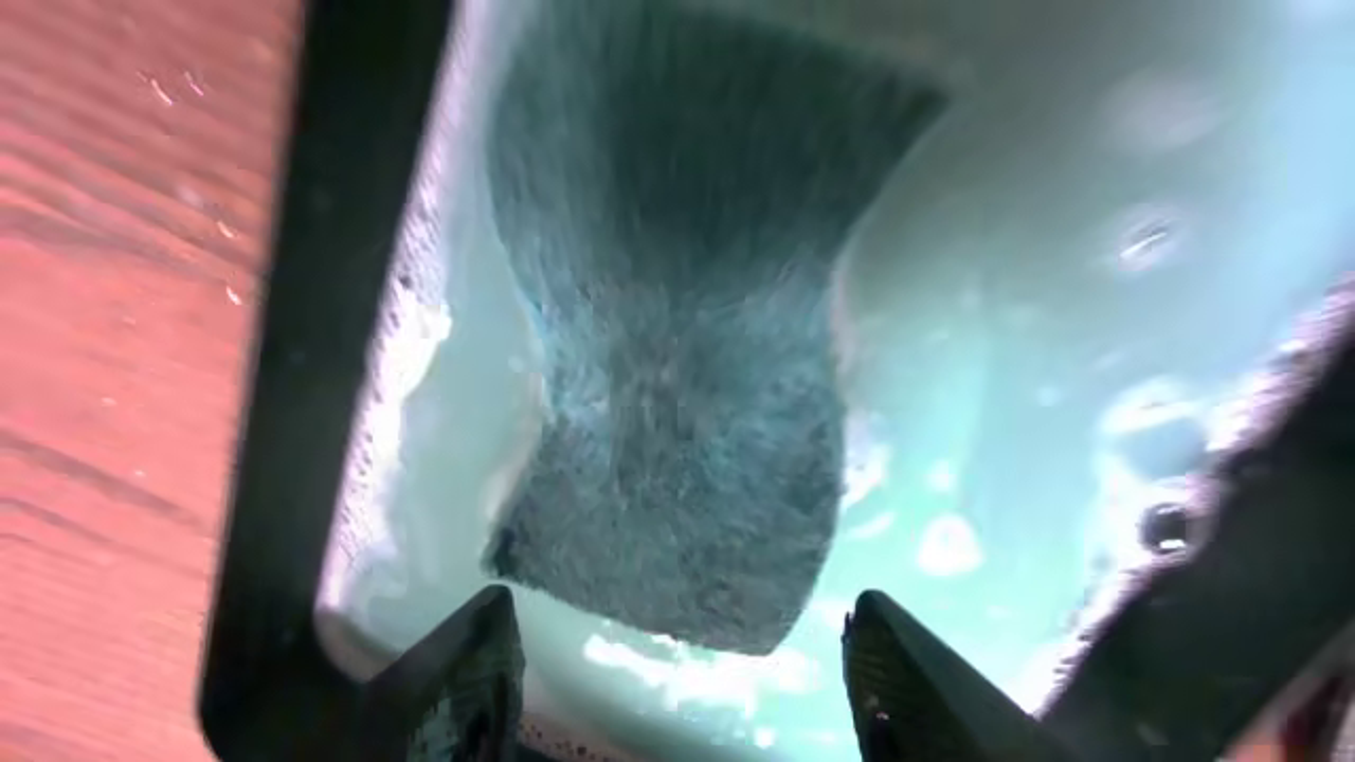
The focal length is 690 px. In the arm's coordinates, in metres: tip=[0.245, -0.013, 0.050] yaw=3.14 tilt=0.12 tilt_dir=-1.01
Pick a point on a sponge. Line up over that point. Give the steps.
Sponge: at (667, 403)
Going straight down, the gripper lands at: (688, 491)
Error right in the image ~ -0.004 m
Error up in the image ~ 0.017 m
Image right, in the arm's axes = (cos(yaw), sin(yaw)) = (cos(3.14), sin(3.14)) = (-1.000, 0.002)
Image up, in the arm's axes = (-sin(yaw), cos(yaw)) = (-0.002, -1.000)
Move = error right * image right + error up * image up = -0.004 * (-1.000, 0.002) + 0.017 * (-0.002, -1.000) = (0.004, -0.017) m
New position = tip + move = (0.245, -0.013) + (0.004, -0.017) = (0.249, -0.030) m
Length of the move = sqrt(0.004**2 + (-0.017)**2) = 0.017 m
Already lined up (within 0.02 m)? 0.017 < 0.02, so yes
